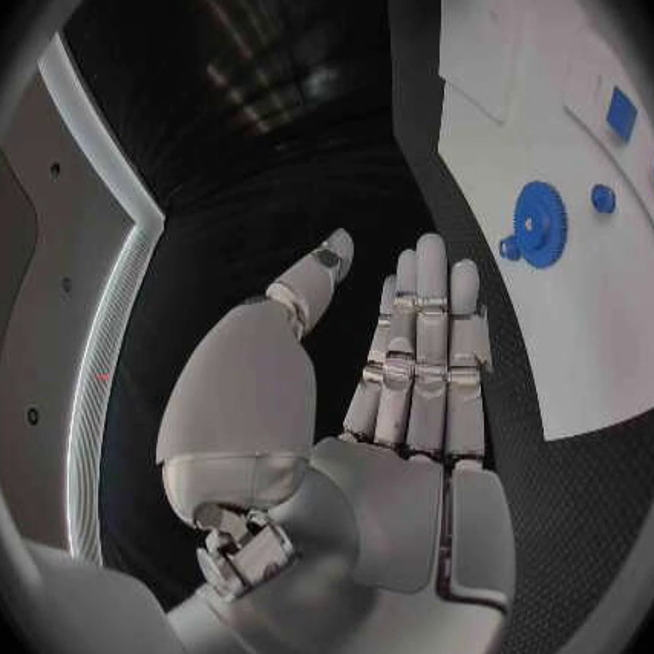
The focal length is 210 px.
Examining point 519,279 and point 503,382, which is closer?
point 519,279

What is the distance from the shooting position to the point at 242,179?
4.007 feet

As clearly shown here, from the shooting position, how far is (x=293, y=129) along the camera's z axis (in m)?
1.038

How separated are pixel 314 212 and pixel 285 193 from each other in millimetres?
238

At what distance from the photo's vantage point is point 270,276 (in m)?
0.897

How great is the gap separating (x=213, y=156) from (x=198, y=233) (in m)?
0.423

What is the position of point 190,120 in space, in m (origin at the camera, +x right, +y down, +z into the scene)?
(-0.797, -0.947, 0.836)

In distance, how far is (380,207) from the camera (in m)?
0.899

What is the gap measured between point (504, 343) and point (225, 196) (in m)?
1.531

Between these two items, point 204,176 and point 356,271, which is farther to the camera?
point 204,176

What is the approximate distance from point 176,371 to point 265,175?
41.31 inches

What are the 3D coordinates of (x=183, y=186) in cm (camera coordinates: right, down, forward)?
(-107.6, -82.9, 121.8)

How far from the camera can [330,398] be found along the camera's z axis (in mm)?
708

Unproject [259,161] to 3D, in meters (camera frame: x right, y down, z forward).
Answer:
(-0.440, -0.850, 1.159)

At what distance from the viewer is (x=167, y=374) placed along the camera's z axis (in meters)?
0.912

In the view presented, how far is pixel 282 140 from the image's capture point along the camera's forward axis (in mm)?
1091

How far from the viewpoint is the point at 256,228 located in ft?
3.393

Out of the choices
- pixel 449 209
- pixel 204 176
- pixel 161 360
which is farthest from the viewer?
pixel 204 176

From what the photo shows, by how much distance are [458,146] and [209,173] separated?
154.4 centimetres

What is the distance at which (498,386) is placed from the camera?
226 millimetres

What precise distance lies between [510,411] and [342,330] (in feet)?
1.984

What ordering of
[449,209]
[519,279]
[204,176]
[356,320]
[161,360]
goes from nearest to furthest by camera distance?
[519,279], [449,209], [356,320], [161,360], [204,176]

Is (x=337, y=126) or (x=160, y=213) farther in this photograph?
(x=160, y=213)
